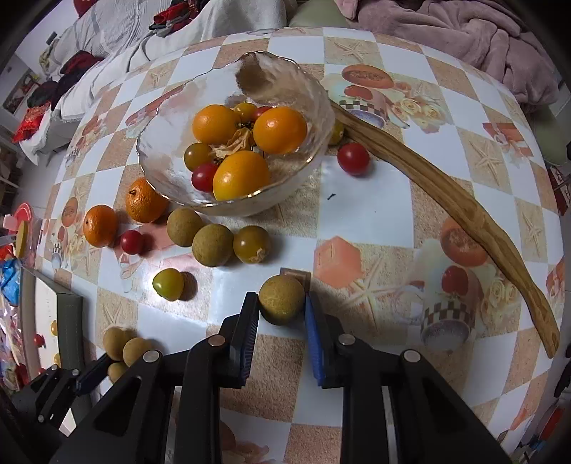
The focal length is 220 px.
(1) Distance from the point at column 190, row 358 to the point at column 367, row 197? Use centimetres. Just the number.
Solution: 13.7
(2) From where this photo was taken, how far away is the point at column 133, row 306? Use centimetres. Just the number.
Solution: 14.8
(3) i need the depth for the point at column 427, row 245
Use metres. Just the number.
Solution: 0.126
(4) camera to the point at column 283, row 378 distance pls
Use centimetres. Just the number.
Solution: 12.2
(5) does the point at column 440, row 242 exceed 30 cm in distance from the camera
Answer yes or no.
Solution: No
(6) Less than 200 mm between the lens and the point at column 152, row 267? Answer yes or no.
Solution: Yes
